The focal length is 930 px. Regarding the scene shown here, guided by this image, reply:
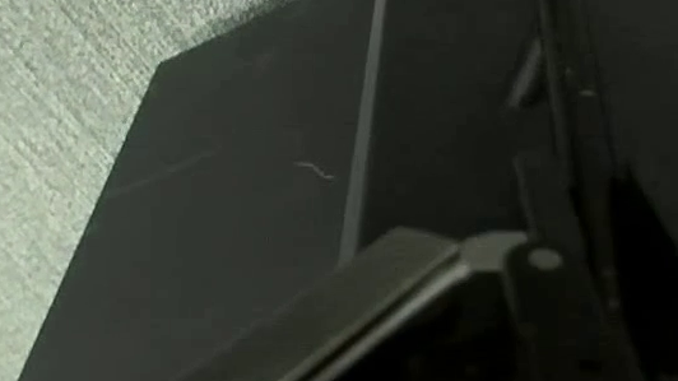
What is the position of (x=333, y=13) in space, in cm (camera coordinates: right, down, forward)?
(-0.5, -16.3, 85.4)

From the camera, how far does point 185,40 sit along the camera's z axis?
1016 mm

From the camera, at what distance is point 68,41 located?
1045mm

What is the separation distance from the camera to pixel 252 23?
955 millimetres

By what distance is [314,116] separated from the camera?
0.709 metres

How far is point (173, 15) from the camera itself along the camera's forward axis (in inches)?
39.25

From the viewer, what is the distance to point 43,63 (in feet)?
3.511

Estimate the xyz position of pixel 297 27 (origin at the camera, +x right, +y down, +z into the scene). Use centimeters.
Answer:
(-3.8, -15.3, 87.6)

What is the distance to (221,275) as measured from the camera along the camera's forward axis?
0.613 meters

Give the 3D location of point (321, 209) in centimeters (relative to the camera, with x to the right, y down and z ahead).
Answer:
(-1.0, 1.2, 61.4)

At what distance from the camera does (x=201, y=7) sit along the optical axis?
3.227ft

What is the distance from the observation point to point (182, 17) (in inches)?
39.27

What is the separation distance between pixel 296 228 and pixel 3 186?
72.1 cm
